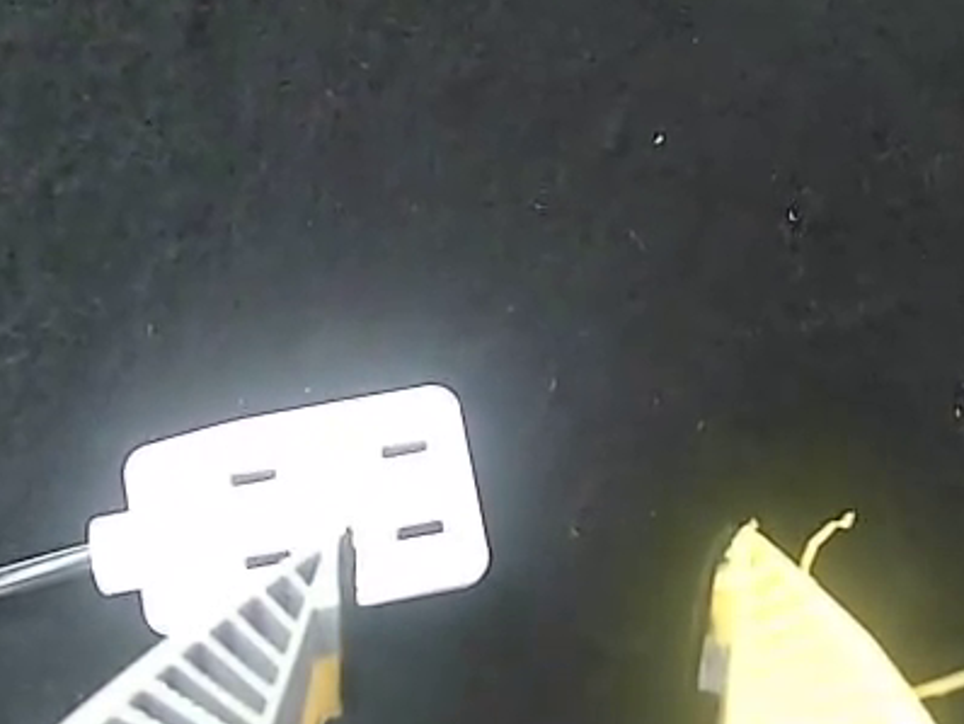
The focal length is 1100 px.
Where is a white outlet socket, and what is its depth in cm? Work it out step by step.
Pixel: (308, 504)
Endpoints: (89, 550), (475, 481)
Size in the image = √((475 − 89)² + (550 − 481)²) = 392 px
Physical size ≈ 6.0 cm
Depth = focal length × physical size ÷ size in the image = 1100 × 6.0 ÷ 392 = 16.8 cm
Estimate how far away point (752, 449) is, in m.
0.191
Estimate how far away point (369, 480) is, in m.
0.163
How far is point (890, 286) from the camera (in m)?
0.201
